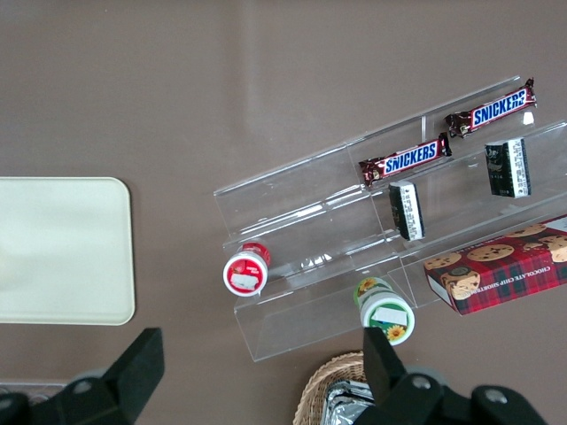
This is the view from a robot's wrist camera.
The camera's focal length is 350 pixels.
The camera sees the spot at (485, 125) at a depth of 48.5 centimeters.
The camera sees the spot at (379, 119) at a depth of 54.6 centimeters.
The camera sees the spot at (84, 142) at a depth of 57.3 centimeters.
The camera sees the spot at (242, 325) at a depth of 49.0 centimeters.
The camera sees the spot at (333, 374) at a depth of 58.9 centimeters.
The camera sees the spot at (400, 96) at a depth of 54.1 centimeters.
